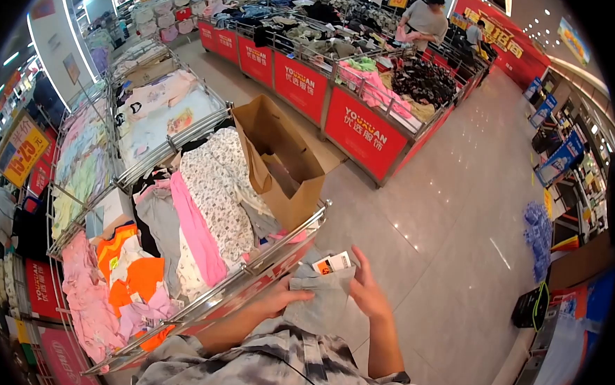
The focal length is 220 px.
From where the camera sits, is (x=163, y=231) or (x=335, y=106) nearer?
(x=163, y=231)

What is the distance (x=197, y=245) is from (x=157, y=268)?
21.9cm

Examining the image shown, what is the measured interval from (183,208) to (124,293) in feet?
1.591

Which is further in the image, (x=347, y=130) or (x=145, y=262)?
(x=347, y=130)

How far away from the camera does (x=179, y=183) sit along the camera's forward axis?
82.6 cm

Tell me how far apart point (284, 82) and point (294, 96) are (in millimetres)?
186

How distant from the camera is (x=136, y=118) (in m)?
1.087

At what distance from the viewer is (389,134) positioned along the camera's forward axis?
52.91 inches

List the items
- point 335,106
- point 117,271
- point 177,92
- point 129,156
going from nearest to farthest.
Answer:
point 117,271 < point 129,156 < point 177,92 < point 335,106

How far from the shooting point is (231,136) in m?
0.915

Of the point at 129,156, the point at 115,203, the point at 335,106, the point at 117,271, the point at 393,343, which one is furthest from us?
the point at 335,106

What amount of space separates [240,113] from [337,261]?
0.441 meters

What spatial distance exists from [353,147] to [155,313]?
173.3 centimetres

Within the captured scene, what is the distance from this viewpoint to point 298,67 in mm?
1647

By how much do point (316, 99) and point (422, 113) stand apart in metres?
0.899

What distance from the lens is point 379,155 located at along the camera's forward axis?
5.100 feet

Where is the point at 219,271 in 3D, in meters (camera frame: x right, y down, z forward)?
(-0.327, 0.293, 0.714)

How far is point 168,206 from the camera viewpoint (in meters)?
0.799

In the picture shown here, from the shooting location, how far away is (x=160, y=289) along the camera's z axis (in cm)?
62.3

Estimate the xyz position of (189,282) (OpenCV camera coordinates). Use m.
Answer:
(-0.453, 0.345, 0.684)

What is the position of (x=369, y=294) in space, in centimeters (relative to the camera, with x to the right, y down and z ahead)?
(12.1, 19.1, 36.3)

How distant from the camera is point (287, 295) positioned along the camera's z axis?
36.9 centimetres
